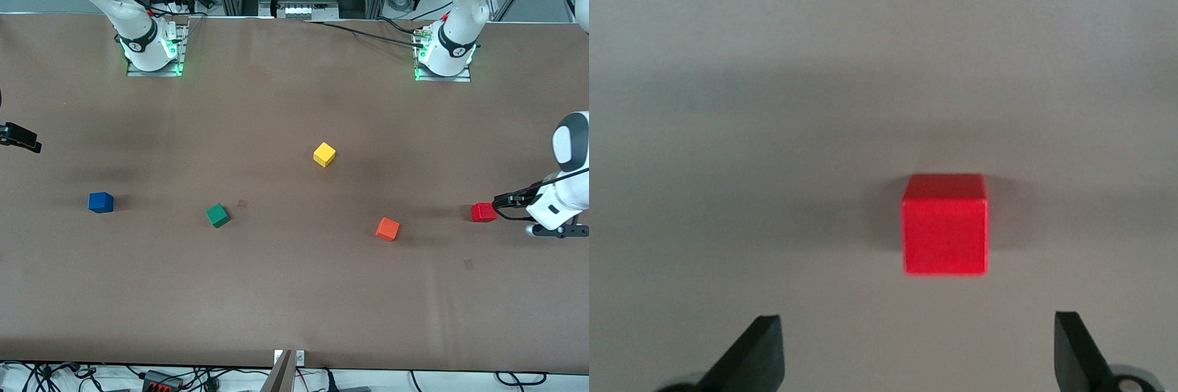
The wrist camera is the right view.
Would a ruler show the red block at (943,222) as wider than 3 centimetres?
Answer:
yes
